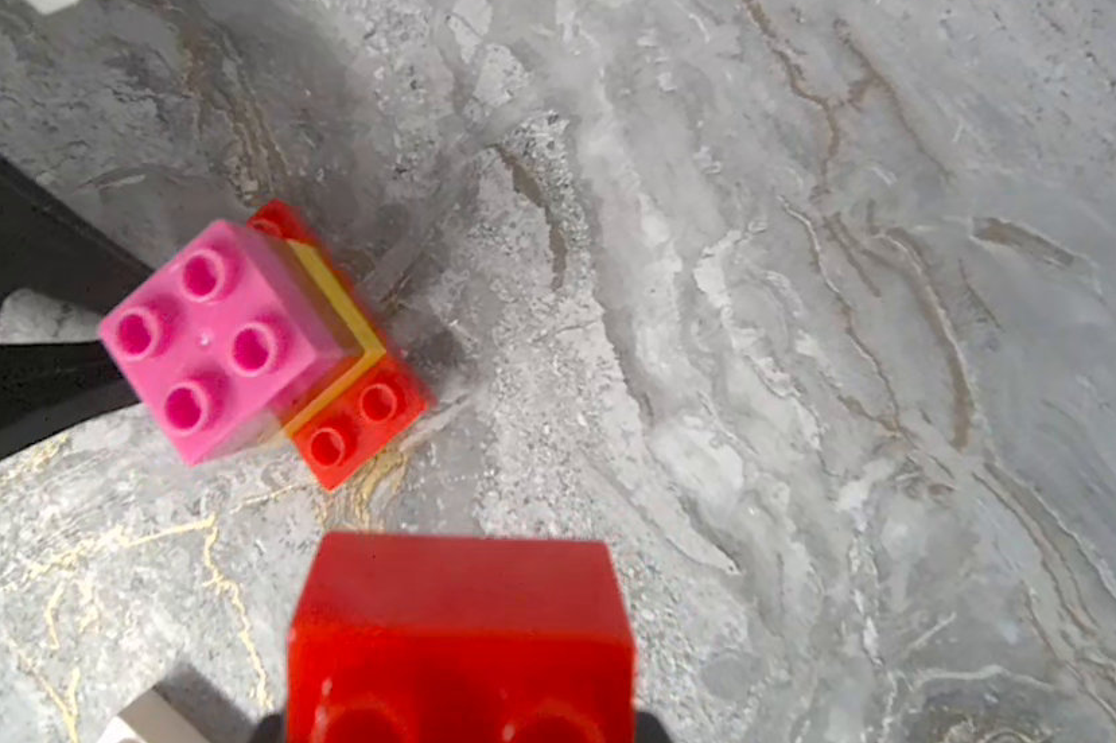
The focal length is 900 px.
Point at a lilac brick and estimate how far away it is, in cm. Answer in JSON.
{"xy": [222, 341], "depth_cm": 18.2}
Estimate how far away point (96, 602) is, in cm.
24.5
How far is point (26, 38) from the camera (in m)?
0.26
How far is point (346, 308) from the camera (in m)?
0.22
